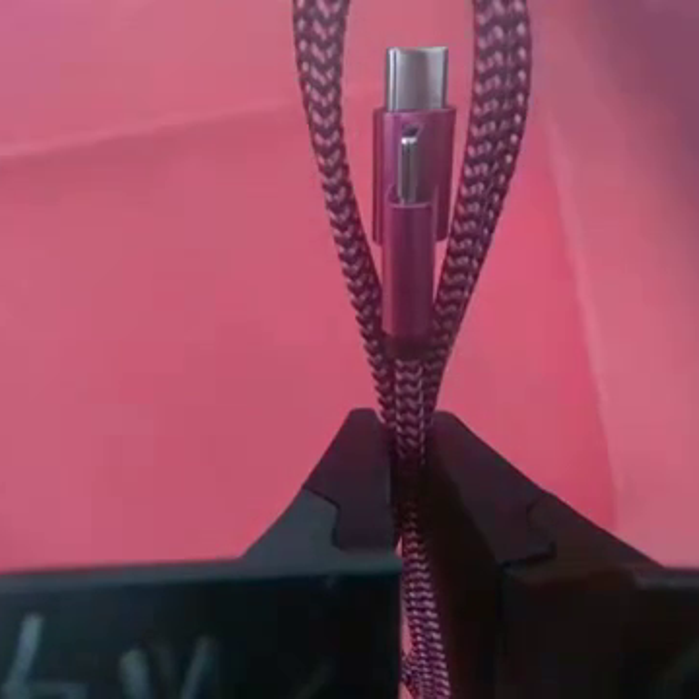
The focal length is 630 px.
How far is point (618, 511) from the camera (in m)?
0.215
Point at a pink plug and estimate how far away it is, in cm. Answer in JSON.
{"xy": [414, 123], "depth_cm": 7.8}
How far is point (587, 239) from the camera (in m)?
0.206
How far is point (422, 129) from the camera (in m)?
0.078
